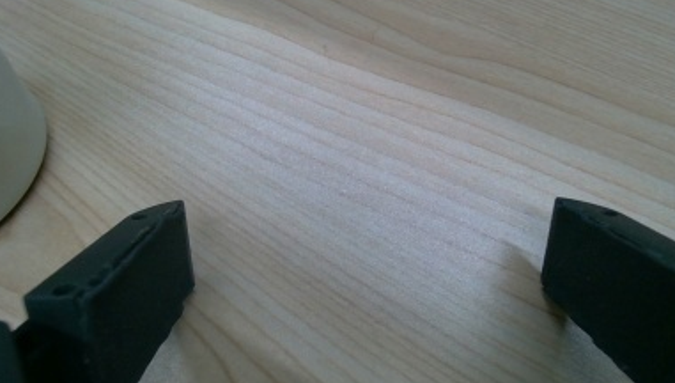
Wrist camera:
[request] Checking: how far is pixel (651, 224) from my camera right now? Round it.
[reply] 11 cm
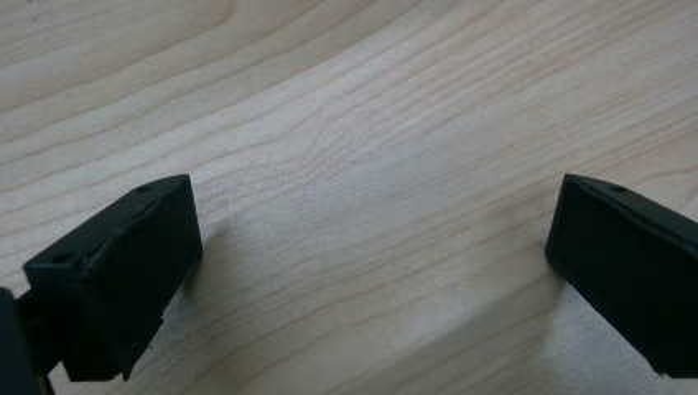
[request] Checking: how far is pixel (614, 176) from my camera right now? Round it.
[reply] 11 cm
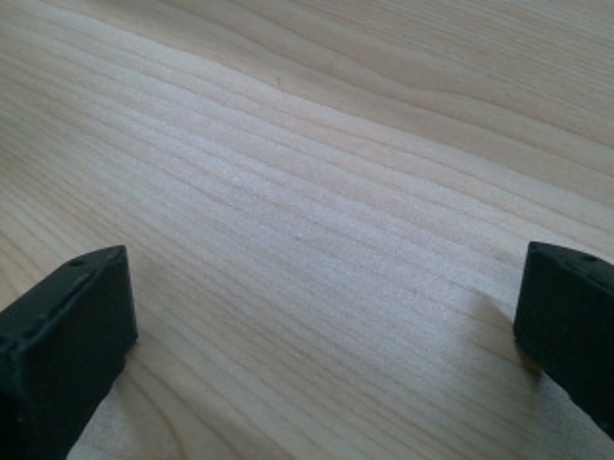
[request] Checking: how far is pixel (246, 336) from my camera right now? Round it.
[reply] 10 cm
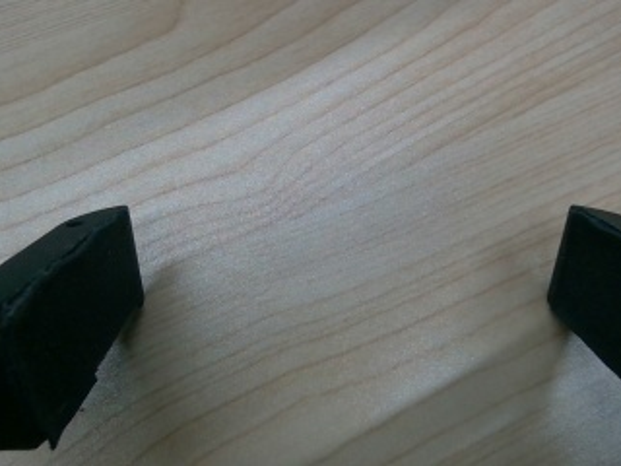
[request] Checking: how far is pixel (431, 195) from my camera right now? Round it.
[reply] 11 cm
